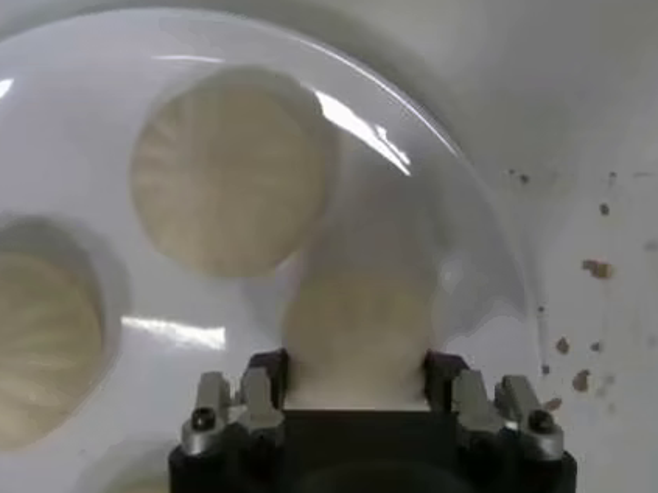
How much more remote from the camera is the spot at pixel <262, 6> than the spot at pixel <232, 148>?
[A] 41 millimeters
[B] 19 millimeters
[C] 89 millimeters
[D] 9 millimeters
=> [A] 41 millimeters
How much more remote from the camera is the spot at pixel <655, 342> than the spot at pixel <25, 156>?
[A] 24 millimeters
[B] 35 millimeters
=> [B] 35 millimeters
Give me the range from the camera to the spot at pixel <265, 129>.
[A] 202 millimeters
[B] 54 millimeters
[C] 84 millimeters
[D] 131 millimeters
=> [A] 202 millimeters
